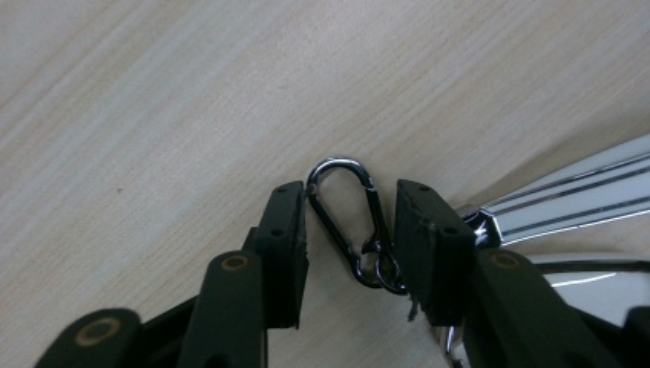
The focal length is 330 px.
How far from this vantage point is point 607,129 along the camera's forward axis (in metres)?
0.109

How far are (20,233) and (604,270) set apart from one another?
0.191 m

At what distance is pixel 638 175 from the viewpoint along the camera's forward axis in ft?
0.356

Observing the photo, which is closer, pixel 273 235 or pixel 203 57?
pixel 273 235

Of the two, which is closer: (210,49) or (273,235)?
(273,235)

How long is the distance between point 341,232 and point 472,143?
0.053 meters

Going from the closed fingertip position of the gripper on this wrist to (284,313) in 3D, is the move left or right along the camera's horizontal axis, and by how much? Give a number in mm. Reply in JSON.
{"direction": "left", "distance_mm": 18}

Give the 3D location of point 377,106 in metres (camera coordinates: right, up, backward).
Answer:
(0.017, 0.026, -0.110)

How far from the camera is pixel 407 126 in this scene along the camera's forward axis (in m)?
0.111

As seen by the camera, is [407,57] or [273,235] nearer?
[273,235]

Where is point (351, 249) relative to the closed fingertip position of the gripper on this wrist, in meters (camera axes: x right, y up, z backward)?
(0.000, -0.015, -0.001)

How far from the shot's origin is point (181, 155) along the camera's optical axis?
11.3cm

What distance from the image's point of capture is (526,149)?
111mm

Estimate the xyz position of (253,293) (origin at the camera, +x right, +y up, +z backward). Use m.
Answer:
(-0.013, -0.019, -0.059)

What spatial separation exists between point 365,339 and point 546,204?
78 millimetres

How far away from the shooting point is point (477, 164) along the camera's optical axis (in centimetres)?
11.2

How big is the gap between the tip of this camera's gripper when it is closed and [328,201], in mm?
8

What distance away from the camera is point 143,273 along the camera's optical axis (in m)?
0.118

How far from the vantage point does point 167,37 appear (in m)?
0.108

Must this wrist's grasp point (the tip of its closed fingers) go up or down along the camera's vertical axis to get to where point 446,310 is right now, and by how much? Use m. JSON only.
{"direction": "down", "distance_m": 0.020}

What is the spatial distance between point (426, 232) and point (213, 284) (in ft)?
0.148

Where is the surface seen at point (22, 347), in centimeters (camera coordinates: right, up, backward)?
(-11.1, -6.0, -12.2)

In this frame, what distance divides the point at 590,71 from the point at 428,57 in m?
0.053

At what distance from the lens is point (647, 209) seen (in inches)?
4.34
